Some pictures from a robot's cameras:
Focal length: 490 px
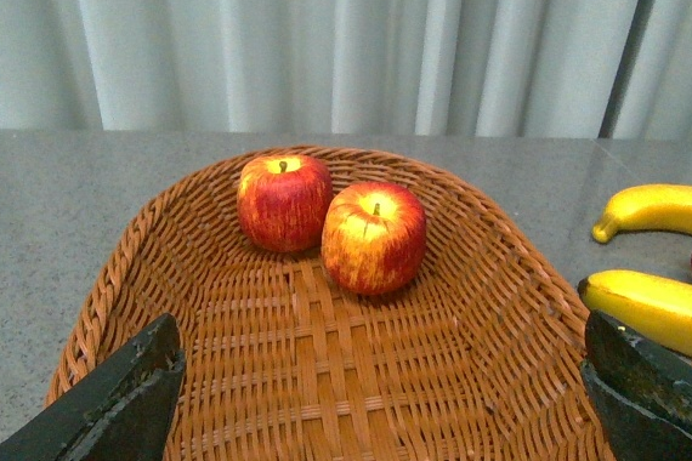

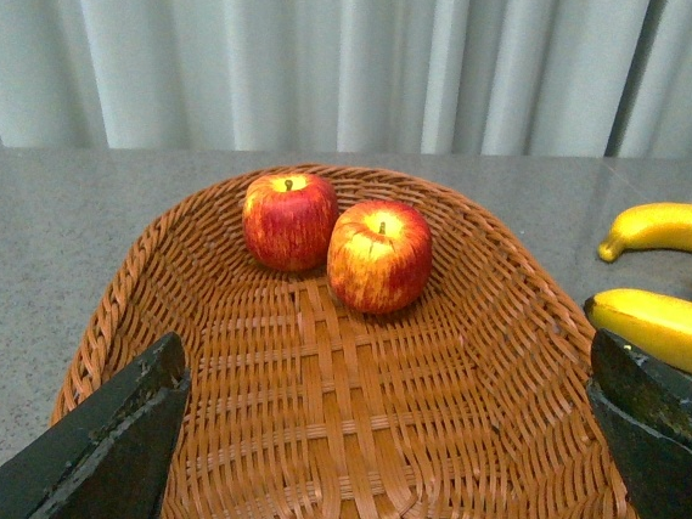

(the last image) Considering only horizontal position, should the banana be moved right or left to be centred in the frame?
Left
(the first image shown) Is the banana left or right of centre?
Right
